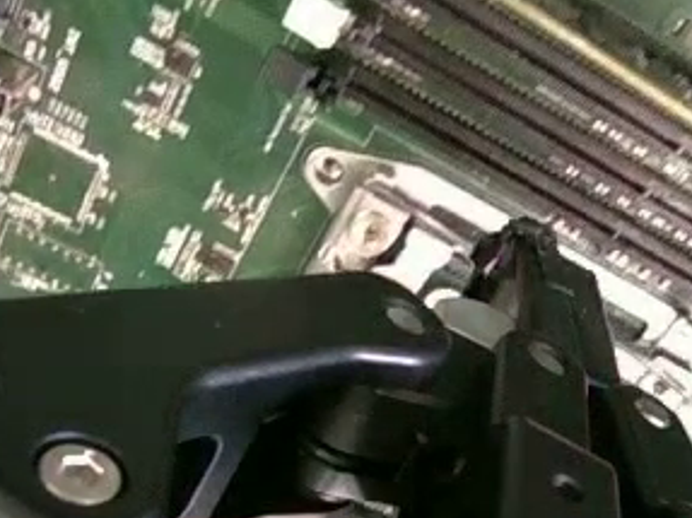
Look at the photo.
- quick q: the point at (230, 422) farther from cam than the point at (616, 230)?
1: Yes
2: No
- 2
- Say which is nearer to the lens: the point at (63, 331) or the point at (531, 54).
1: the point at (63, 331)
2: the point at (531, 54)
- 1
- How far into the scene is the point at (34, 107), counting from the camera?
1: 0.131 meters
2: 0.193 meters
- 2
